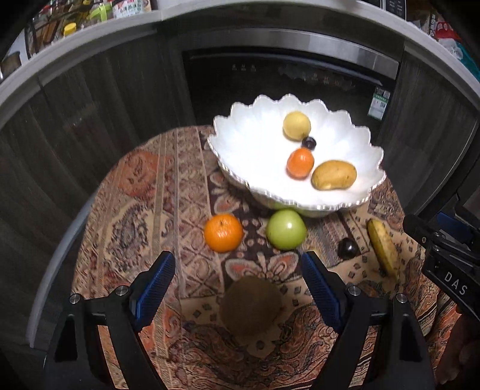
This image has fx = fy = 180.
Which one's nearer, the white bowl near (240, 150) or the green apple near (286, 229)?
The green apple

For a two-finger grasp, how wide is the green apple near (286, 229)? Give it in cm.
4.7 centimeters

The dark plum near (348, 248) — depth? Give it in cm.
19.5 centimeters

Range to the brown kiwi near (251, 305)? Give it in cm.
14.9 centimeters

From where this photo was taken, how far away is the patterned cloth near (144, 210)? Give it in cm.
27.2 centimeters

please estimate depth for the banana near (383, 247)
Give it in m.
0.184 meters

